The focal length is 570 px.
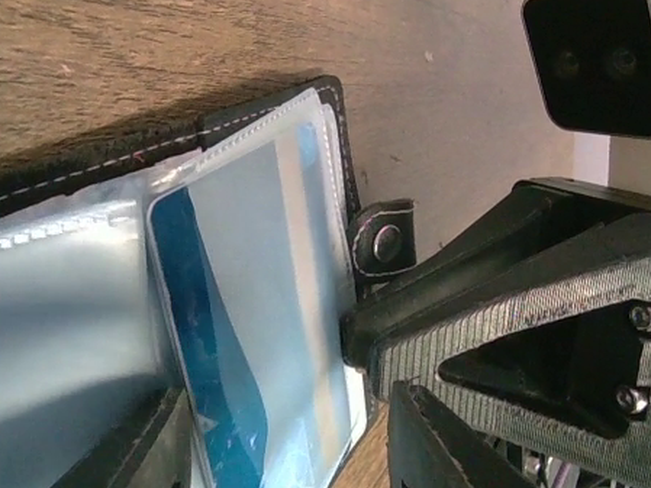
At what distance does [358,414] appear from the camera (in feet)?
0.529

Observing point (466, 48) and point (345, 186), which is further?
point (466, 48)

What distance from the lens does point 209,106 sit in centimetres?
10.8

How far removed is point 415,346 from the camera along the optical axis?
13.0 centimetres

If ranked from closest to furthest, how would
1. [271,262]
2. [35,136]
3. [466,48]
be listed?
[35,136] → [271,262] → [466,48]

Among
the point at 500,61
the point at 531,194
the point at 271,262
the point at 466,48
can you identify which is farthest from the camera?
the point at 500,61

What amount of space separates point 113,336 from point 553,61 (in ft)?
0.467

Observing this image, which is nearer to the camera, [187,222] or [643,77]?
[187,222]

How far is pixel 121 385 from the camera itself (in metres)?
0.086

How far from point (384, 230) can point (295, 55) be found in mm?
52

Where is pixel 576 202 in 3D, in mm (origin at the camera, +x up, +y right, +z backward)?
(12, 71, -167)

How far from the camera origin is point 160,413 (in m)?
0.081

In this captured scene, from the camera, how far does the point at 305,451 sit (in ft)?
0.437

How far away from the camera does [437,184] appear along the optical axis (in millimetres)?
232

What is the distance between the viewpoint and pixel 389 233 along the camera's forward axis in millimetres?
157

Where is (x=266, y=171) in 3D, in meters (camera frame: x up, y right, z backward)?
(0.015, -0.012, -0.113)

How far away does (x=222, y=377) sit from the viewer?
0.343ft

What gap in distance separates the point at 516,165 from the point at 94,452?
34.3 centimetres

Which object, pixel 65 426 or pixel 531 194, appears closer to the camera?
pixel 65 426

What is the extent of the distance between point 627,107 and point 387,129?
2.66 inches

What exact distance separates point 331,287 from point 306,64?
0.181ft

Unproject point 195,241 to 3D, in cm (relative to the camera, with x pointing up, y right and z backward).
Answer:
(0.1, -2.2, -9.6)

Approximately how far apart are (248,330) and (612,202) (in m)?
0.107
